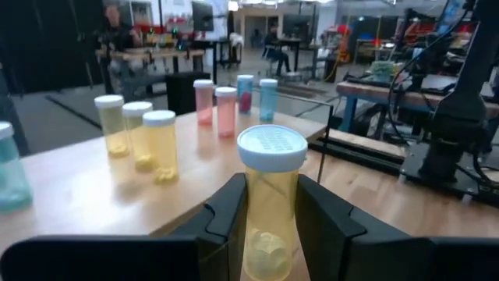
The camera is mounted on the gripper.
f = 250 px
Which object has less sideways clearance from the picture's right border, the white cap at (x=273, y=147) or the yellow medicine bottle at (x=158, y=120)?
The white cap.
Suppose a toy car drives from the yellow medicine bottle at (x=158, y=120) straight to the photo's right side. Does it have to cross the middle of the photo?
Yes.
